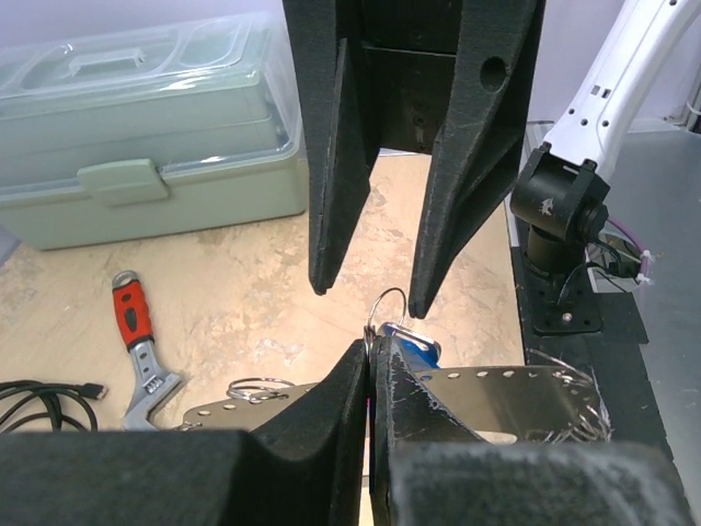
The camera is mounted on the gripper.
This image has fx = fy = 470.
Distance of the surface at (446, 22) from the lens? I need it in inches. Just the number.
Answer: 6.0
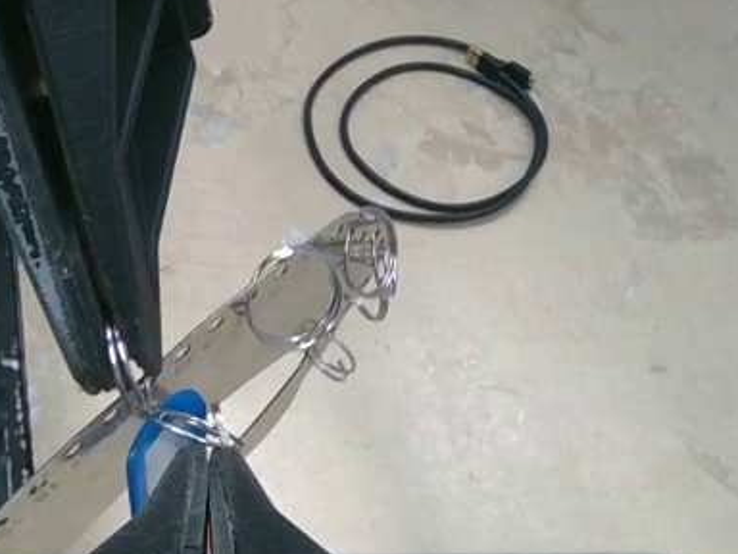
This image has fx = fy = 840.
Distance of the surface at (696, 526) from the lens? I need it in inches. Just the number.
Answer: 18.9
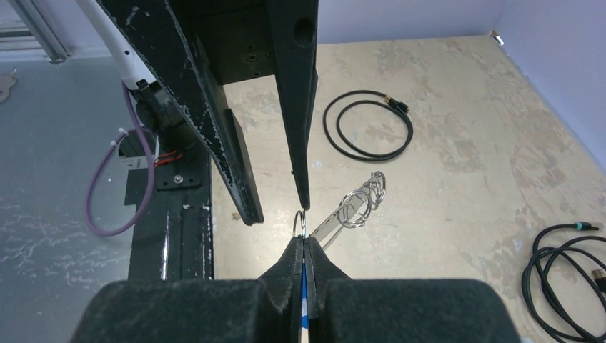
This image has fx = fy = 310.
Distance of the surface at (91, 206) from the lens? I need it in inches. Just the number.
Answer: 18.5
